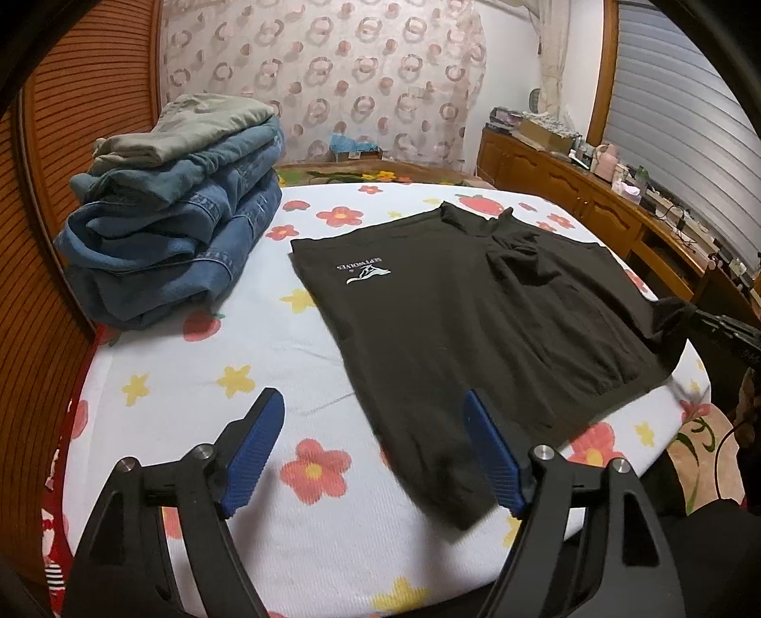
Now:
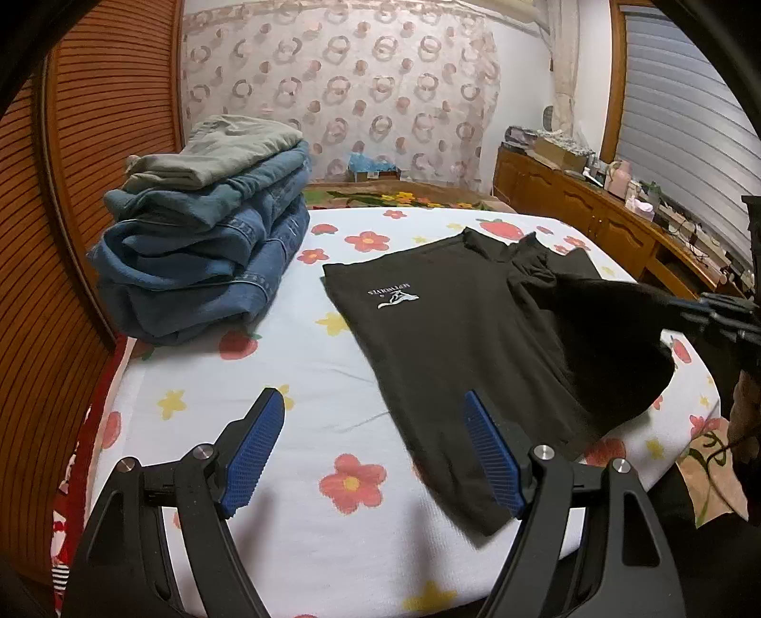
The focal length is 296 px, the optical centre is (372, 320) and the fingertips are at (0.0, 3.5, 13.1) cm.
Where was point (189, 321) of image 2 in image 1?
[152, 302]
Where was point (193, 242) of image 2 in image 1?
[154, 221]
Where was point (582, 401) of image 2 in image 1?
[567, 383]
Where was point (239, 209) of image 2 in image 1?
[201, 185]
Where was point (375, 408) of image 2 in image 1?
[340, 389]
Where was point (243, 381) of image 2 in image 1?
[206, 362]
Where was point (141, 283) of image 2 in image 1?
[104, 266]
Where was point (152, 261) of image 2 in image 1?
[115, 243]
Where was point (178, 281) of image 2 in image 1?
[141, 262]
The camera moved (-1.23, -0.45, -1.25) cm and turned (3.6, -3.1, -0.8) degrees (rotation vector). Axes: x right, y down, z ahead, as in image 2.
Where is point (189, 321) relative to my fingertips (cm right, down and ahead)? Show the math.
In image 1: (152, 302)
Lens distortion: too large to triangulate
Depth ≈ 19.2 cm
Right of the camera ≈ -13.9 cm
Down from the camera ≈ 0.0 cm
From the fingertips = (right, down, depth) - fingertips = (-13.9, 0.0, 19.2) - (0.0, 3.5, 13.1) = (-13.9, -3.5, 6.1) cm
Between the fingers? no
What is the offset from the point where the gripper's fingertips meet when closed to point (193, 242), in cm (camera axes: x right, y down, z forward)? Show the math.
In image 1: (154, 221)
Lens distortion: too large to triangulate
Depth ≈ 17.6 cm
Right of the camera ≈ -12.7 cm
Down from the camera ≈ -5.5 cm
From the fingertips = (right, down, depth) - fingertips = (-12.7, -5.5, 17.6) - (0.0, 3.5, 13.1) = (-12.7, -9.0, 4.5) cm
Between the fingers? no
